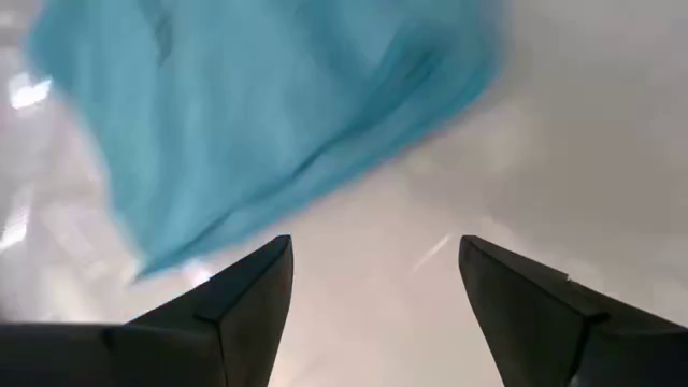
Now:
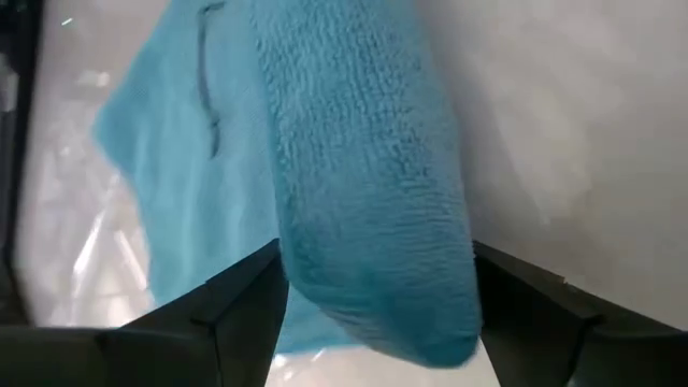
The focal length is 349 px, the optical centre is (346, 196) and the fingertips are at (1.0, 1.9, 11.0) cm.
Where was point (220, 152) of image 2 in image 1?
[173, 51]
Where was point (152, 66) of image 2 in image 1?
out of view
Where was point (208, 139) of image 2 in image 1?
[155, 44]
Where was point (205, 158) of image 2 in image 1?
[155, 64]
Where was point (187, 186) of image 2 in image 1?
[137, 95]
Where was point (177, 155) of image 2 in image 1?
[123, 65]
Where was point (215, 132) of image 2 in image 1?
[164, 35]
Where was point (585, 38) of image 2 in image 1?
out of view
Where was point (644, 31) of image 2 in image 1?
out of view
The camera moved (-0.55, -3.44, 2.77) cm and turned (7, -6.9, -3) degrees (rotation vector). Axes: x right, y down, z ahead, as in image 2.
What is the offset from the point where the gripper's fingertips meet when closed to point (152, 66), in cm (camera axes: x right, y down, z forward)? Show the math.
Same point in image 1: out of view, so can't triangulate
Estimated depth: about 21.4 cm
Right of the camera: about -12.1 cm
Down from the camera: about -8.1 cm
Offset = (right, down, depth) - fingertips = (-12.1, -8.1, 21.4) - (1.0, 1.9, 11.0) = (-13.1, -10.0, 10.4) cm
Would closing now pinch that exact spot? no
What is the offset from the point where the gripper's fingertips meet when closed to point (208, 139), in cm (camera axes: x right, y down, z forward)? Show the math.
Same point in image 1: (155, 44)
Lens distortion: small
Without the rotation = (155, 44) rotated by (-7, 6.9, 3) degrees = (220, 91)
Disparity in y = 91 - 139 = -48 px
Pixels from centre = 91 - 196 = -105 px
Depth = (focal length * move down - pixels from centre * move ahead) / disparity = (349 * (-3.44) - (-105) * 2.77) / (-48) = (-1200.56 - (-290.85)) / (-48) = -909.71 / (-48) = 19.0 cm
Right of the camera = (x - centre x) * depth / focal length = (208 - 346) * 19.0 / 349 = -7.5 cm
Down from the camera = (y - centre y) * depth / focal length = (139 - 196) * 19.0 / 349 = -3.1 cm
Offset = (right, down, depth) - fingertips = (-7.5, -3.1, 19.0) - (1.0, 1.9, 11.0) = (-8.5, -5.0, 8.0) cm
Would closing now pinch that exact spot? no
